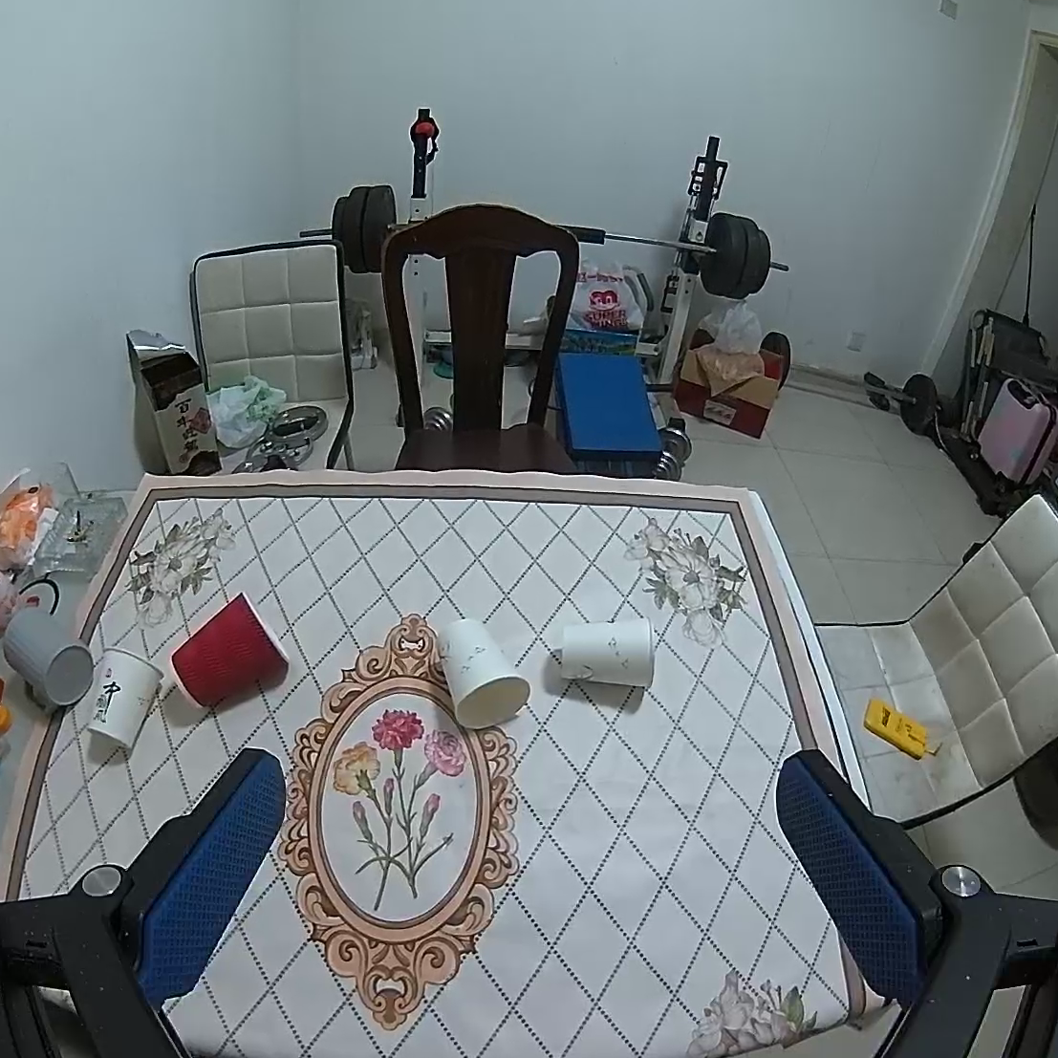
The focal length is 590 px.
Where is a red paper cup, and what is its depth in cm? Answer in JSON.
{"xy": [235, 654], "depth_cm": 52.2}
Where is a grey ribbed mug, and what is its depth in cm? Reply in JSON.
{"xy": [44, 654], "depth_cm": 47.5}
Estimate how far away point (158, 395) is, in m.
1.004
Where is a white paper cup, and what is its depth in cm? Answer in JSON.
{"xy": [485, 684], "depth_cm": 52.3}
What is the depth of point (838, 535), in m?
1.932
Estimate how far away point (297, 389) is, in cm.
140.4
